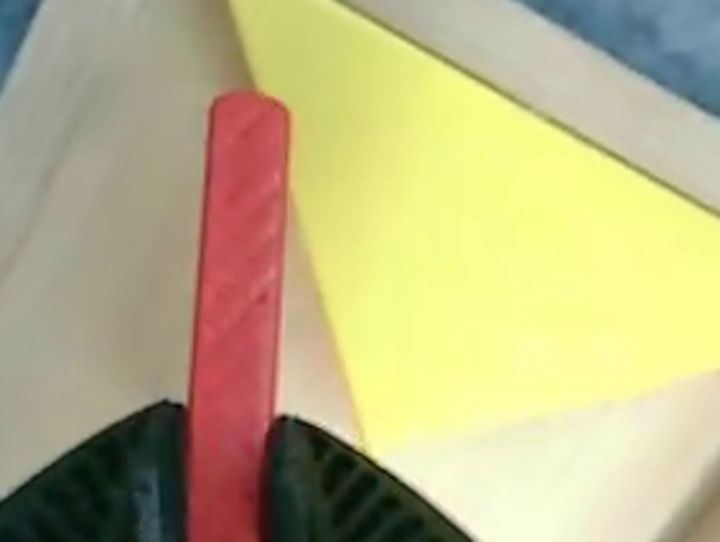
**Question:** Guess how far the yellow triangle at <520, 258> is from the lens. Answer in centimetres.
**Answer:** Measured from the camera, the yellow triangle at <520, 258> is 14 centimetres away.

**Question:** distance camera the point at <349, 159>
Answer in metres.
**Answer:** The point at <349, 159> has a depth from the camera of 0.14 metres.

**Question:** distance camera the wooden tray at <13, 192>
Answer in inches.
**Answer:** Relative to the camera, the wooden tray at <13, 192> sits at a depth of 5 inches.

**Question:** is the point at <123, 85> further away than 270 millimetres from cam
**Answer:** No.

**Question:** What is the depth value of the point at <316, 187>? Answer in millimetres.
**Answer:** The depth of the point at <316, 187> is 137 millimetres.

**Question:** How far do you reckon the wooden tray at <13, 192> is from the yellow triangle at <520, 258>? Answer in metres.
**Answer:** The actual distance between the wooden tray at <13, 192> and the yellow triangle at <520, 258> is close to 0.06 metres.

